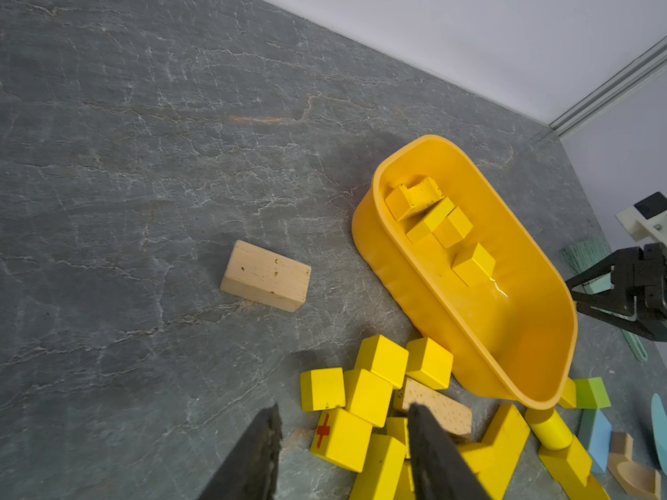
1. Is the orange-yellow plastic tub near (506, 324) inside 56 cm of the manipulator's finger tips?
Yep.
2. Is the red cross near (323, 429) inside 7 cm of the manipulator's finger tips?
Nope.
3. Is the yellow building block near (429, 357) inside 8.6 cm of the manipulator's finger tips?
Nope.
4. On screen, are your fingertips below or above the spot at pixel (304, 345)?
Below.
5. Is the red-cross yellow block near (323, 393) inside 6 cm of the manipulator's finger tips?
Nope.
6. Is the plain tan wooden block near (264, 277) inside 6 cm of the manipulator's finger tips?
Nope.
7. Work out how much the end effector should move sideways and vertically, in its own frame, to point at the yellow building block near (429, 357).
Right: 7.8 cm; down: 9.8 cm.
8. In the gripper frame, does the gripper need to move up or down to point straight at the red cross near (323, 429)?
Down.
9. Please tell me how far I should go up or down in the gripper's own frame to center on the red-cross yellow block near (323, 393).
Down: 8.5 cm.
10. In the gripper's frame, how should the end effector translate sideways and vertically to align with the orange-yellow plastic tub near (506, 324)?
Right: 19.7 cm; down: 13.6 cm.
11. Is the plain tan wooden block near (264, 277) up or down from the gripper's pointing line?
Down.
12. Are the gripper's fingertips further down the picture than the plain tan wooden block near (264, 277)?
Yep.
